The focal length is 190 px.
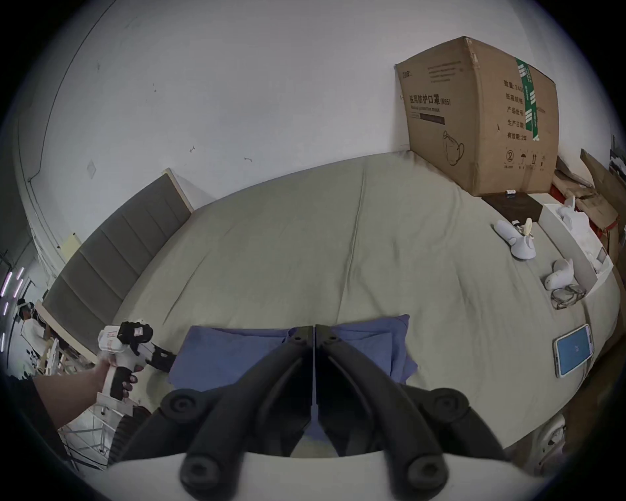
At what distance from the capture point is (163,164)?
961 mm

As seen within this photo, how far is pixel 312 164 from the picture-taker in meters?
1.00

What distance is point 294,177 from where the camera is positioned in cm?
93.4

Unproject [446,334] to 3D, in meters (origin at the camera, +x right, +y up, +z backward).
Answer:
(0.201, -0.126, -0.218)

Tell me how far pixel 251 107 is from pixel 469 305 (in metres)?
1.17

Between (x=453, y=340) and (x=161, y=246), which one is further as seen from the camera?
(x=161, y=246)

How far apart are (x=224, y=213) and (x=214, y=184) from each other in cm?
40.3

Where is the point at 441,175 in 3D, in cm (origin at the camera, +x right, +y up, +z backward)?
(48.6, 28.4, -56.8)

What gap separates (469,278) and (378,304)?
185 millimetres

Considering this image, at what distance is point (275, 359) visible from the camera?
0.07 metres

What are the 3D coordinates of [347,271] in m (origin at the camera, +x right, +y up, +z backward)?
(0.069, -0.042, -0.365)

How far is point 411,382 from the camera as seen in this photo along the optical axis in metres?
0.19

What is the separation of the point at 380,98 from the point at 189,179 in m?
1.28

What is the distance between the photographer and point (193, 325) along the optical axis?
0.36 meters

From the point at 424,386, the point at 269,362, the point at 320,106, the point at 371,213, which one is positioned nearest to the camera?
the point at 269,362

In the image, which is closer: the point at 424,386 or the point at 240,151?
the point at 424,386

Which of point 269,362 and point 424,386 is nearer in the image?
point 269,362

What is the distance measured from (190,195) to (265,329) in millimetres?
1265

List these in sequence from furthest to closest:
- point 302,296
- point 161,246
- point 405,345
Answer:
point 161,246 > point 302,296 > point 405,345

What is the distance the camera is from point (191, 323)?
37.1 centimetres

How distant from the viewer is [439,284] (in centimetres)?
28.1

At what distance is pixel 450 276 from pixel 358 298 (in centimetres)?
17.8

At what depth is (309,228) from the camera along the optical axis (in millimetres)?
520
